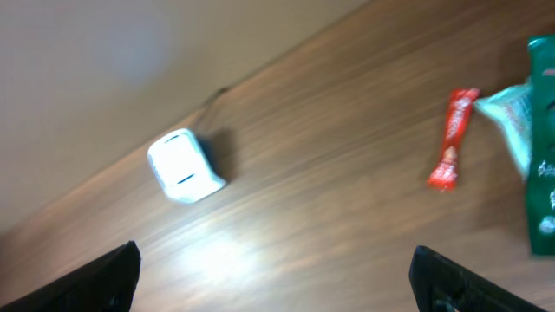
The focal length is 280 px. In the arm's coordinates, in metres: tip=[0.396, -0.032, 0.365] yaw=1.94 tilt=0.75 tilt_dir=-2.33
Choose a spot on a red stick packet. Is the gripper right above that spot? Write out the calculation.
Red stick packet: pixel (452, 137)
Spot straight below the gripper: (367, 231)
Error right in the image: about 0.129 m
Error up in the image: about 0.133 m
Image right, in the arm's axes = (cos(yaw), sin(yaw)) = (cos(1.94), sin(1.94)) = (-0.361, 0.933)
Image up, in the arm's axes = (-sin(yaw), cos(yaw)) = (-0.933, -0.361)
Move = error right * image right + error up * image up = 0.129 * (-0.361, 0.933) + 0.133 * (-0.933, -0.361) = (-0.171, 0.072) m
Target = tip + move = (0.396, -0.032) + (-0.171, 0.072) = (0.225, 0.040) m
Length of the move = sqrt((-0.171)^2 + 0.072^2) = 0.186 m
Lined up (within 0.02 m)? 0.186 >= 0.02, so no
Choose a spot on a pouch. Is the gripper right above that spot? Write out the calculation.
Pouch: pixel (541, 148)
Spot straight below the gripper: (367, 231)
Error right in the image: about 0.218 m
Error up in the image: about 0.103 m
Image right, in the arm's axes = (cos(yaw), sin(yaw)) = (cos(1.94), sin(1.94)) = (-0.361, 0.933)
Image up, in the arm's axes = (-sin(yaw), cos(yaw)) = (-0.933, -0.361)
Move = error right * image right + error up * image up = 0.218 * (-0.361, 0.933) + 0.103 * (-0.933, -0.361) = (-0.175, 0.166) m
Target = tip + move = (0.396, -0.032) + (-0.175, 0.166) = (0.221, 0.134) m
Length of the move = sqrt((-0.175)^2 + 0.166^2) = 0.241 m
Lined up (within 0.02 m)? 0.241 >= 0.02, so no
